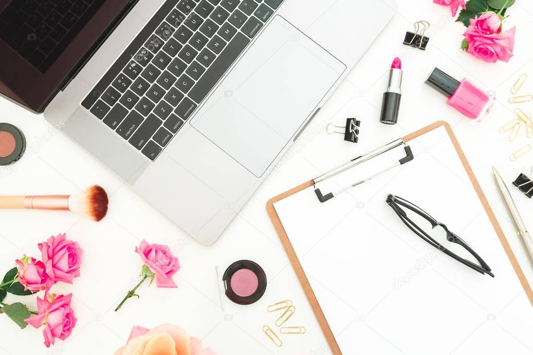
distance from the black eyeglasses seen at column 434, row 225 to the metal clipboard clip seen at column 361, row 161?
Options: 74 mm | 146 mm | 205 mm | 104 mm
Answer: 104 mm
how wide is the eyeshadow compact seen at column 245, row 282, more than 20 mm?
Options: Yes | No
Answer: Yes
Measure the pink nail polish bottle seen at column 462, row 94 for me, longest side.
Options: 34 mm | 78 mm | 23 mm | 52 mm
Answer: 78 mm
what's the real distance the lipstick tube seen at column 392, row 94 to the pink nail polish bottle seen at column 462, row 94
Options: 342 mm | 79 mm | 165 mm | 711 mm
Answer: 79 mm
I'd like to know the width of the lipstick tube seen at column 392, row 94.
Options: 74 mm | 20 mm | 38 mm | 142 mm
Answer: 20 mm
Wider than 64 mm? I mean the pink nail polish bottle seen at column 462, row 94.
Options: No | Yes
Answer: No
